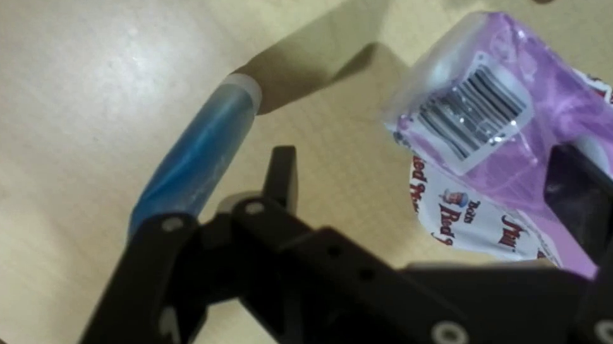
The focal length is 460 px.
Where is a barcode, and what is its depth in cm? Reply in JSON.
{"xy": [471, 117], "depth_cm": 16.6}
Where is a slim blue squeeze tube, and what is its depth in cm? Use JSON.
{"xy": [190, 170], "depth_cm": 17.2}
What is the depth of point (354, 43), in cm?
26.3
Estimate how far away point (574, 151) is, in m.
0.150
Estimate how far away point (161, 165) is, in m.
0.167
